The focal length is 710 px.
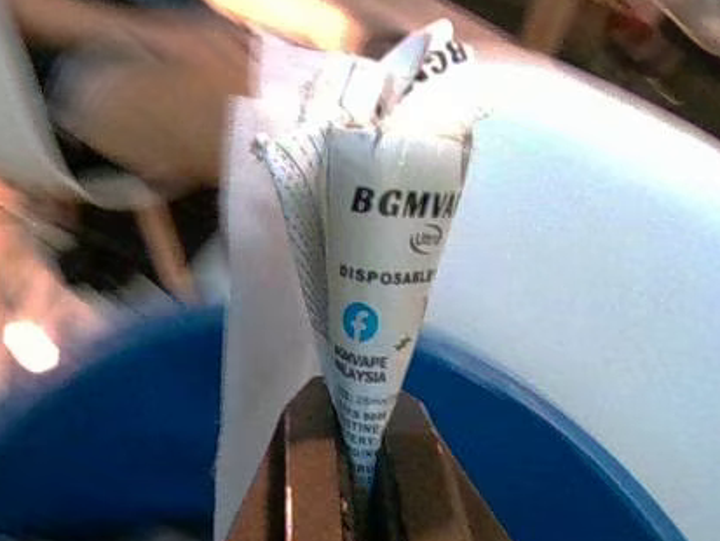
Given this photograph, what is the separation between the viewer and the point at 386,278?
0.074m

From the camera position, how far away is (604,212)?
1.042 feet

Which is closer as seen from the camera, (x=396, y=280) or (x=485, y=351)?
(x=396, y=280)

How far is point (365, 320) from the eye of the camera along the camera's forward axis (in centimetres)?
7.6

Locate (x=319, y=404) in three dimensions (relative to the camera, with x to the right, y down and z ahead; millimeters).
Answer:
(-5, 16, 86)

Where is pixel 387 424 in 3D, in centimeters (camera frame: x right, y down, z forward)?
(0.3, 1.8, 8.3)

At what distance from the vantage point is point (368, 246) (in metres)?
0.073

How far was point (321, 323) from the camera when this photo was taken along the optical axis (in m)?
0.081

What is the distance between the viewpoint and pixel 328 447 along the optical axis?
0.079m

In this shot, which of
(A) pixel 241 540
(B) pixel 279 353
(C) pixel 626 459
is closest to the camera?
(A) pixel 241 540

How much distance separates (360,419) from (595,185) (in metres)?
0.262

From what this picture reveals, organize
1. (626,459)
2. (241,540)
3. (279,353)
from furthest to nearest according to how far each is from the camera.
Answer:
(626,459)
(279,353)
(241,540)

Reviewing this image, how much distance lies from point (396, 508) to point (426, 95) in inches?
1.71

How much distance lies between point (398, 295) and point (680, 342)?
266mm

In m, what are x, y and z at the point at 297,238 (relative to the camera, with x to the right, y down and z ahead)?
(-0.007, -0.004, 0.080)

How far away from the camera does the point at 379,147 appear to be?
0.228ft

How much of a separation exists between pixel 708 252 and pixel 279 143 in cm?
27.0

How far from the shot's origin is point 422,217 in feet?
0.239

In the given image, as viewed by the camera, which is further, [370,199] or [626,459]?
[626,459]

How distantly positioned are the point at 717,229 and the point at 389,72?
0.266 metres

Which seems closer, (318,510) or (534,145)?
(318,510)

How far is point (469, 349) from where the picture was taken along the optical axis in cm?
33.7
